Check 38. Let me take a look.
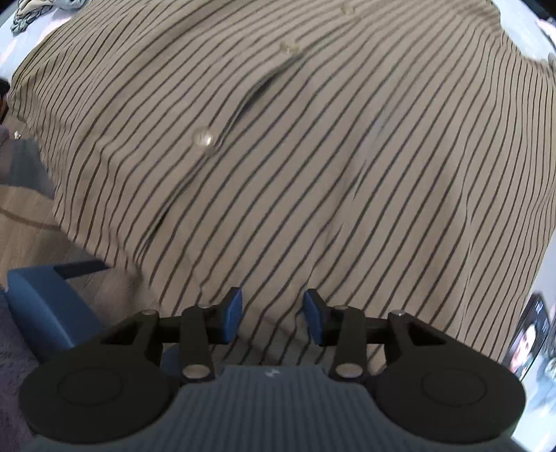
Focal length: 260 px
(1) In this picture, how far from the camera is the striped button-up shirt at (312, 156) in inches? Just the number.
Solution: 6.5
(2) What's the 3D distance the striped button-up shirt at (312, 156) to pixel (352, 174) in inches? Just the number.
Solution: 1.1
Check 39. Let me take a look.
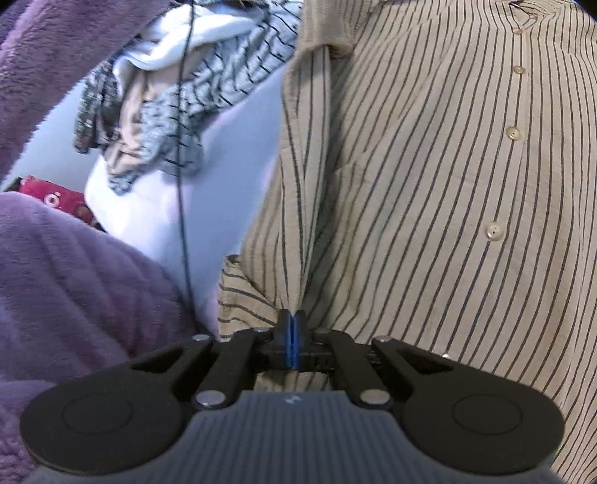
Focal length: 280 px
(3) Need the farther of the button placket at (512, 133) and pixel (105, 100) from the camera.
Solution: pixel (105, 100)
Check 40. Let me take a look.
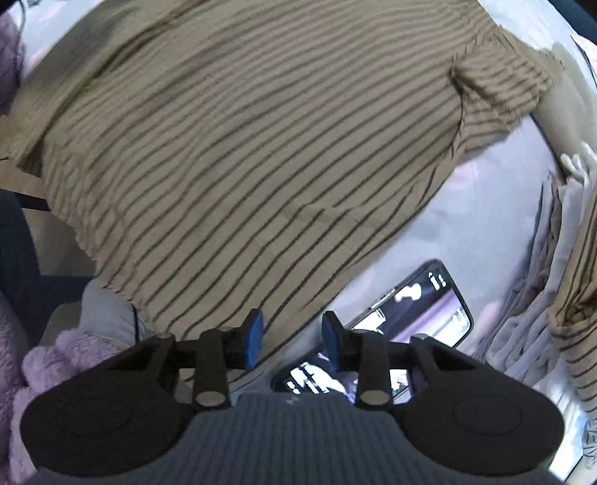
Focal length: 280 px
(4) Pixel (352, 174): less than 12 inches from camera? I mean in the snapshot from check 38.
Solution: Yep.
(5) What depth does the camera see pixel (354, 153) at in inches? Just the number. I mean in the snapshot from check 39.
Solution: 8.7
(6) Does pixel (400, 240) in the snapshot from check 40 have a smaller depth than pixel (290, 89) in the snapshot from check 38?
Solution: Nope.
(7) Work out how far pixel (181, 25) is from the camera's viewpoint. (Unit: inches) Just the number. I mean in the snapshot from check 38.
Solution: 6.5
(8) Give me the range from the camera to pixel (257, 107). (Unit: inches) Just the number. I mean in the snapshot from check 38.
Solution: 6.6
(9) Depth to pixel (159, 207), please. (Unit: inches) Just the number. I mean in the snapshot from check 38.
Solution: 6.4
